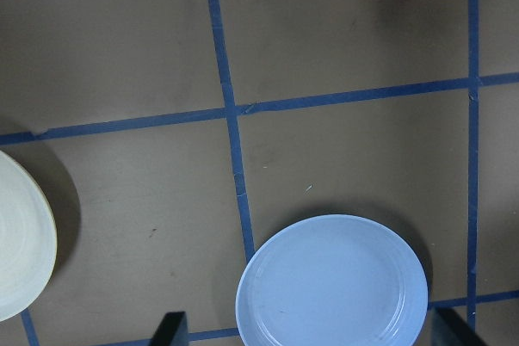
### Where in the image can you see the blue plate?
column 332, row 294

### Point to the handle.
This image doesn't seem to have a handle in it.

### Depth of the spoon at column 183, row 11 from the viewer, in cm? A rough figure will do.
I can't tell, because I don't see any spoon.

